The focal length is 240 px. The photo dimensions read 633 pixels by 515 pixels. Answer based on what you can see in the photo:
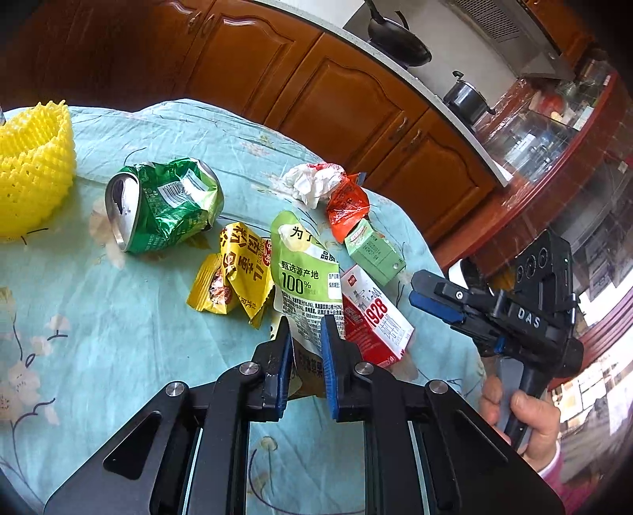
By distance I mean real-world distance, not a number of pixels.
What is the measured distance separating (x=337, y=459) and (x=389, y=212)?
1.322 feet

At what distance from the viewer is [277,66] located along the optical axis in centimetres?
65.8

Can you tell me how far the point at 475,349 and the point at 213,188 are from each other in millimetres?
430

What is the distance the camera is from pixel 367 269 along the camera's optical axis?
0.247m

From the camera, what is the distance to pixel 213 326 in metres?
0.143

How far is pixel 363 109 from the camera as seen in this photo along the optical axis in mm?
722

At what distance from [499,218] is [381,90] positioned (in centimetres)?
67.7

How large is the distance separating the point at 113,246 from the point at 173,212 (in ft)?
0.169

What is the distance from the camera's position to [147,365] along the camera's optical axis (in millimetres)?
104

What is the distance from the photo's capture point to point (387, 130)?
756 mm

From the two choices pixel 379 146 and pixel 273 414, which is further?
pixel 379 146

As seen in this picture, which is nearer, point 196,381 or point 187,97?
point 196,381

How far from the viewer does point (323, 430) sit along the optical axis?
0.133 metres

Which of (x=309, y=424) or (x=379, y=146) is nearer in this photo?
(x=309, y=424)

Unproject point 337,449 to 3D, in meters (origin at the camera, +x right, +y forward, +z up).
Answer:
(0.022, 0.127, -0.127)

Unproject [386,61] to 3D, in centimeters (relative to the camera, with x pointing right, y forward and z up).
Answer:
(26.9, 57.2, 65.5)

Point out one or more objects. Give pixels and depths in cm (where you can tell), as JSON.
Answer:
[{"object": "green pouch", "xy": [307, 277], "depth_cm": 12.2}, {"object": "cluttered counter", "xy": [99, 337]}]

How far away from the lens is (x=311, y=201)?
25.5 centimetres
